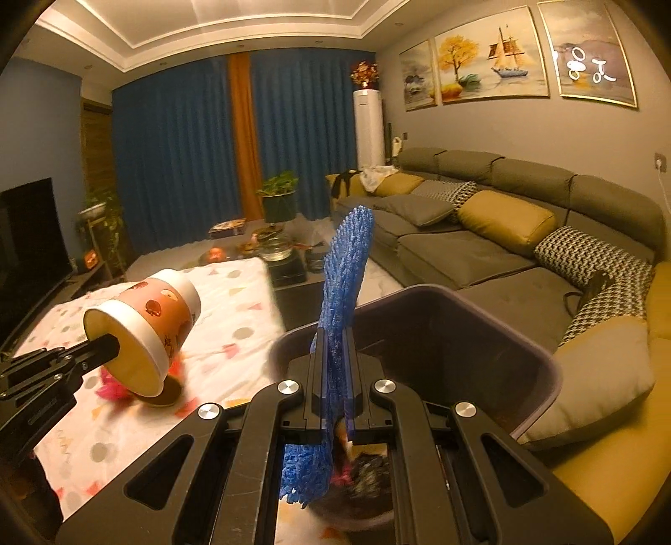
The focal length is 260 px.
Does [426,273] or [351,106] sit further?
[351,106]

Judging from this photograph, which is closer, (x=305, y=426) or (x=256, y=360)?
(x=305, y=426)

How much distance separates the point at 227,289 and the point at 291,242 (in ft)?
1.803

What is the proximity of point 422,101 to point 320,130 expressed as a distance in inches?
53.12

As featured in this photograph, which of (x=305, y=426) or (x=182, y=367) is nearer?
(x=305, y=426)

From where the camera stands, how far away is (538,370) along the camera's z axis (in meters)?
0.171

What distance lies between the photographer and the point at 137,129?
2.166 m

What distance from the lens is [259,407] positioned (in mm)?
67

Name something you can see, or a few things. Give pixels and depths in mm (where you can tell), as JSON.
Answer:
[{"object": "bin", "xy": [541, 361], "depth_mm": 168}, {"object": "blue foam net", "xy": [346, 268]}]

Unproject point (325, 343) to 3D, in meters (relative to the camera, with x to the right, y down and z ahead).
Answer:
(-0.004, 0.029, 0.105)

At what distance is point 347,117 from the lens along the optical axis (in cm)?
296.4

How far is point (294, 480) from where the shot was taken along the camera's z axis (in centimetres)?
8.9

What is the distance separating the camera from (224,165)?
277.2 centimetres

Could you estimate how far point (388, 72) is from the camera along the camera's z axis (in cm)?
252.8

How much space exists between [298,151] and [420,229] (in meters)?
2.150

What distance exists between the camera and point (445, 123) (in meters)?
2.016

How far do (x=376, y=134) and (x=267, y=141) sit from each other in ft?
4.429

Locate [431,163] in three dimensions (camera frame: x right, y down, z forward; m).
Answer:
(0.900, -1.011, 2.112)
